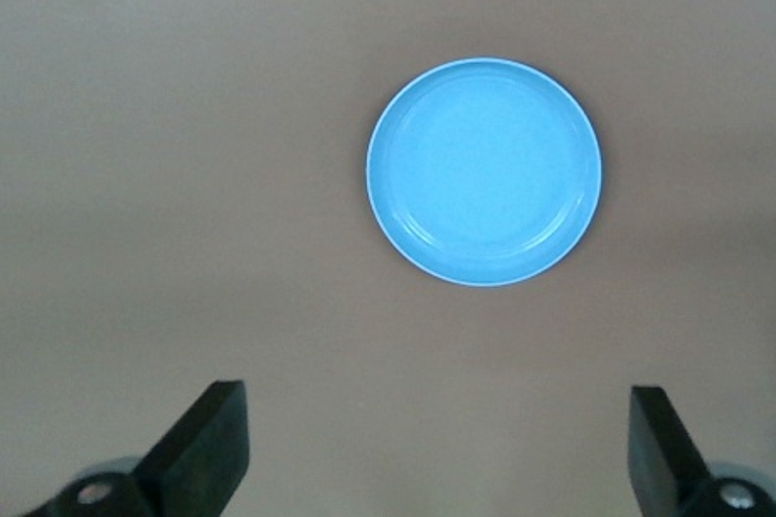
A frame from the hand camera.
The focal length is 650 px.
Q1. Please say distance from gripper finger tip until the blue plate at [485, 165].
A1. approximately 40.8 cm

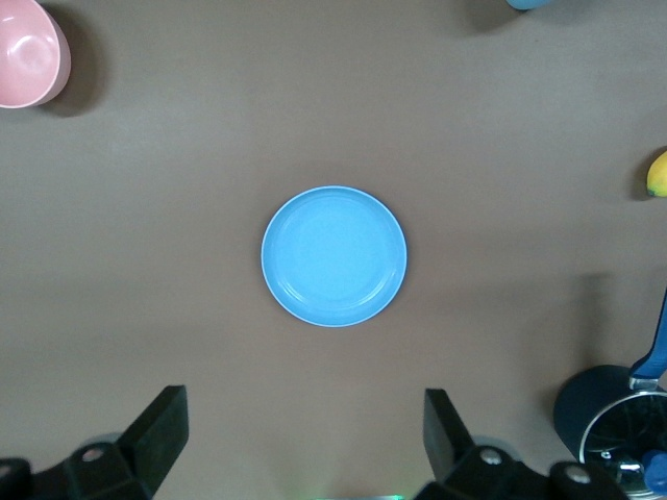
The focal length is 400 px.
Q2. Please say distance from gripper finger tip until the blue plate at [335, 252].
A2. approximately 40.8 cm

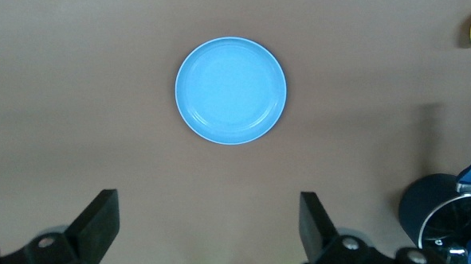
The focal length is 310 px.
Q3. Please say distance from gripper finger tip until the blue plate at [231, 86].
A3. approximately 40.9 cm

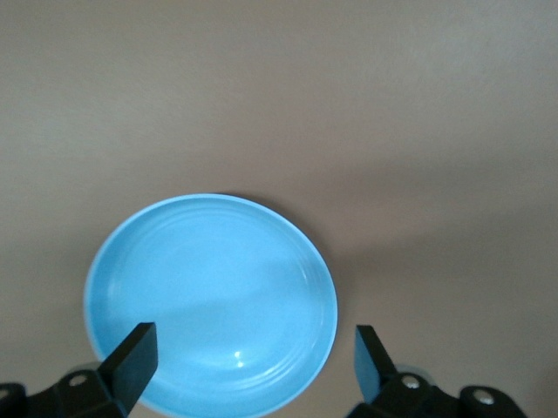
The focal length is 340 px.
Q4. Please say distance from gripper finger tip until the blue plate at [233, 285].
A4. approximately 12.1 cm

